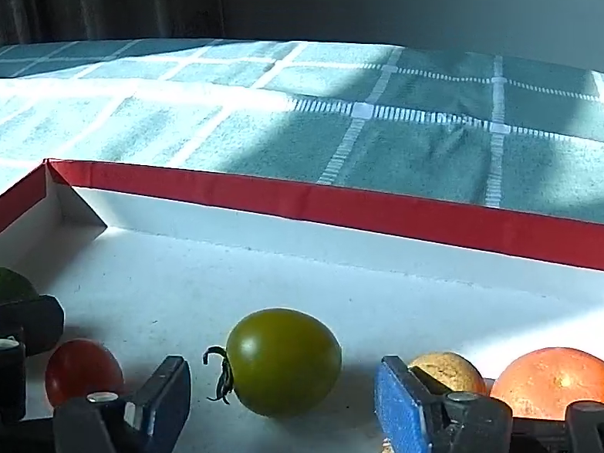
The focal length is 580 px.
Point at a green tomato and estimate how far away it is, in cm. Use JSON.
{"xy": [285, 360], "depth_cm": 14.6}
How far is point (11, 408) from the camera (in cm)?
11.7
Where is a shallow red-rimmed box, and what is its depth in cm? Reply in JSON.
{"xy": [366, 202], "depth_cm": 23.1}
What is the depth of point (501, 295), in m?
0.219
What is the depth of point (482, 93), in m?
0.401
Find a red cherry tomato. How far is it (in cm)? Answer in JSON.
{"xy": [82, 369], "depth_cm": 16.8}
